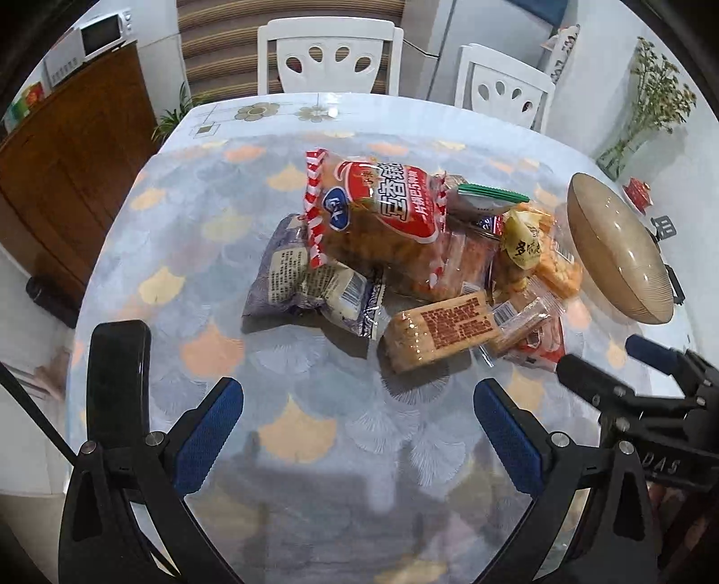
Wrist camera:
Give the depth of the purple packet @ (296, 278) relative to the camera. 18.6 cm
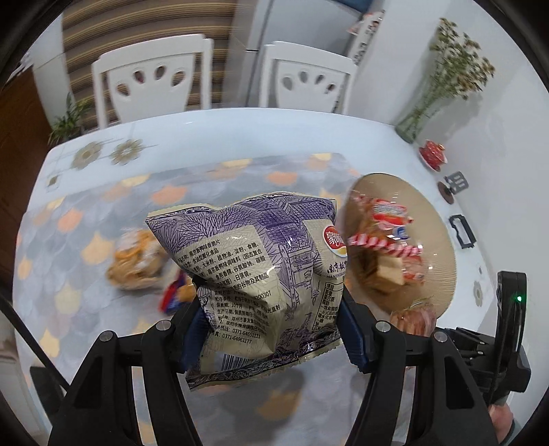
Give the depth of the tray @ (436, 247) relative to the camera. 32.0 cm
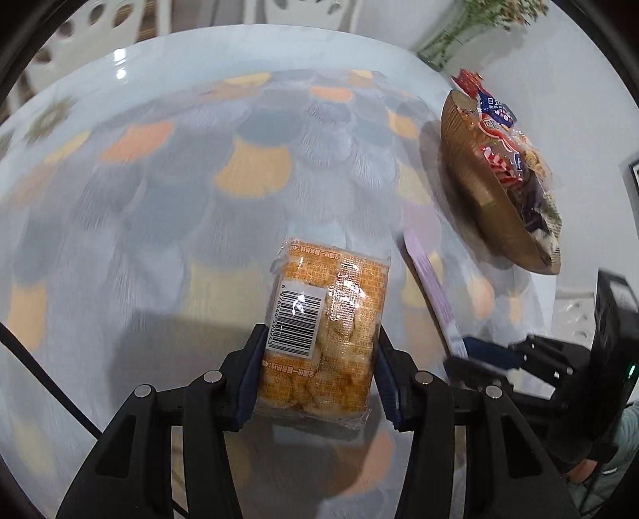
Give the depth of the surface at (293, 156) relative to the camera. 16.4 cm
